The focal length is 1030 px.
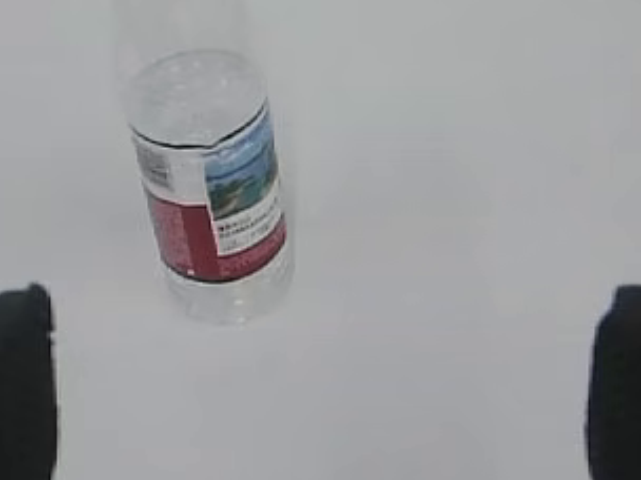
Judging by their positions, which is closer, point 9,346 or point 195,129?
point 9,346

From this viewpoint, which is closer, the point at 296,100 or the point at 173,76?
the point at 173,76

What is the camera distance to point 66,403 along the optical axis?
0.47 m

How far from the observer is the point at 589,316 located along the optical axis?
0.49m

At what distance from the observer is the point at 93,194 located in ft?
1.81

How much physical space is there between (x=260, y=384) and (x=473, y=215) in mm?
141

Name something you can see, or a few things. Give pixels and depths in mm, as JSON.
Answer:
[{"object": "bottle", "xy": [199, 108], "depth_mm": 406}]

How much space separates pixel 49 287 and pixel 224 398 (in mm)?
111

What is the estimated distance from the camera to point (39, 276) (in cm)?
51.9

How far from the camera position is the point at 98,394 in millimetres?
474

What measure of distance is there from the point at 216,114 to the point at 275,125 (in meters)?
0.17

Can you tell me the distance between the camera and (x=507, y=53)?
61.1cm

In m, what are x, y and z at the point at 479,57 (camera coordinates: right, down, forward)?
(0.095, -0.108, 0.609)

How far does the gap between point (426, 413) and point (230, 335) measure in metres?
0.10

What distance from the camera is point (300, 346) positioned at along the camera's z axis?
48.5 centimetres

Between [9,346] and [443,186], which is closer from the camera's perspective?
[9,346]

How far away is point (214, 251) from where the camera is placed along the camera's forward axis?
454 mm

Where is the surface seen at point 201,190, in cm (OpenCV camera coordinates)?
(-4.9, -2.0, 42.8)
